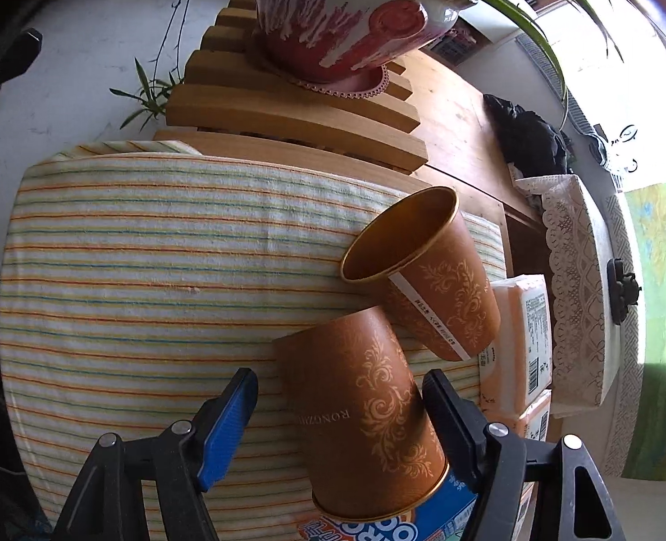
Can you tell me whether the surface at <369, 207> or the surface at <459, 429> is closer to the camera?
The surface at <459, 429>
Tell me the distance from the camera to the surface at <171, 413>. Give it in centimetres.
10.8 cm
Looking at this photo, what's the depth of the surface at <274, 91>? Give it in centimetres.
19.6 cm
